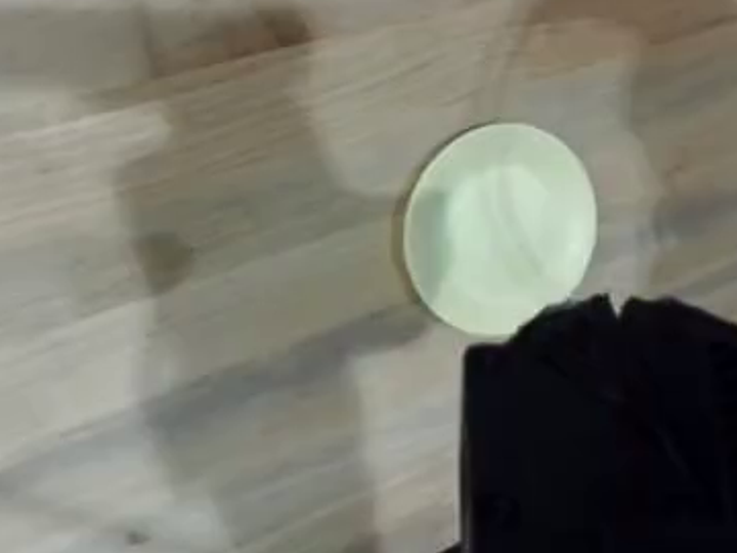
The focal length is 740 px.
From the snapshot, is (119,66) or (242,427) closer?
(119,66)

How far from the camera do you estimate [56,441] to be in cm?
35.4

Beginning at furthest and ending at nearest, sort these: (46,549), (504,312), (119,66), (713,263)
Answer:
1. (713,263)
2. (504,312)
3. (46,549)
4. (119,66)

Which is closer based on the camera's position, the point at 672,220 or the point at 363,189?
the point at 363,189

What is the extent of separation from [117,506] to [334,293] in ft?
0.465

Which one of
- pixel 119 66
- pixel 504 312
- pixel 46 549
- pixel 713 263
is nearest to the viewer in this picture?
pixel 119 66

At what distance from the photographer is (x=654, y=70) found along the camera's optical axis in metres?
0.412

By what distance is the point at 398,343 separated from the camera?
397 mm

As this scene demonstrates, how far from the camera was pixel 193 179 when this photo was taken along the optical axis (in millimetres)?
349

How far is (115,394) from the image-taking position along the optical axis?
358 millimetres

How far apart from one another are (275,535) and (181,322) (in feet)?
0.407

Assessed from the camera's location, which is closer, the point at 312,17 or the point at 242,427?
the point at 312,17

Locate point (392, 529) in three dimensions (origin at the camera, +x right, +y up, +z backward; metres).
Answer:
(0.014, -0.140, -0.417)

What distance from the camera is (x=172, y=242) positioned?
0.352 meters

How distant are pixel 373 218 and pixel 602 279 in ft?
0.486

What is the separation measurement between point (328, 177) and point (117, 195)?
0.312 ft

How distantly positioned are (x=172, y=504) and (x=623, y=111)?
0.317 metres

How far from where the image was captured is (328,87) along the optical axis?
35.9cm

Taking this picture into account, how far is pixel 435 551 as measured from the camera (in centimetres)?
42.9

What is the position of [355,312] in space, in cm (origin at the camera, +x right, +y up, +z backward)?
(-0.6, -1.8, -38.6)

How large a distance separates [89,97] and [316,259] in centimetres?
12.3

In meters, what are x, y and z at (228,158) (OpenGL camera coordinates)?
(-0.064, 0.055, -0.352)

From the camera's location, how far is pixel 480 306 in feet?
1.326
